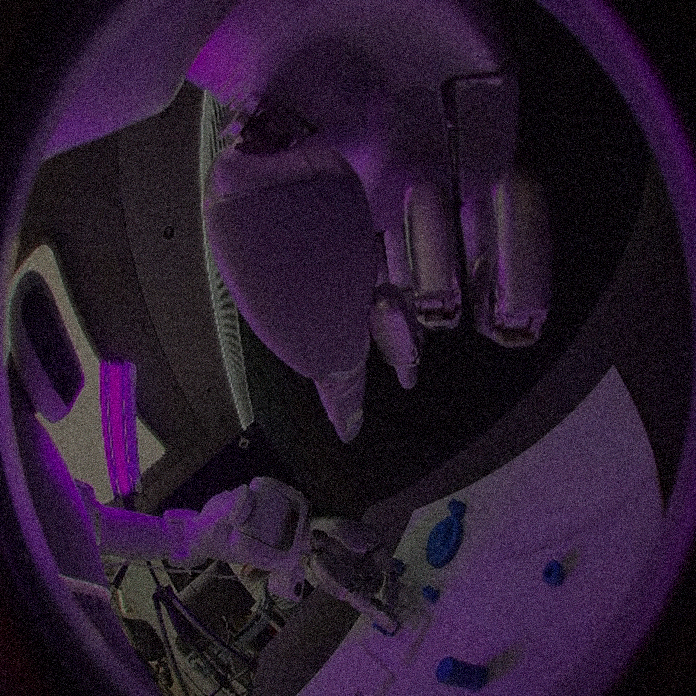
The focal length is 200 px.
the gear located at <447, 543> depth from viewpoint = 0.18 meters.
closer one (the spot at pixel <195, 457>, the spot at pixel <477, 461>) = The spot at pixel <477, 461>.
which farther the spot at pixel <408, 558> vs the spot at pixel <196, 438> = The spot at pixel <196, 438>.
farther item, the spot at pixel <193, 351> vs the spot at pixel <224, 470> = The spot at pixel <224, 470>.
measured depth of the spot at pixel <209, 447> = 2.03 meters.
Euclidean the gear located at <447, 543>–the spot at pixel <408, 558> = 0.11 meters.
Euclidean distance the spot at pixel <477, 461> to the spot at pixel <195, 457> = 2.90 meters.
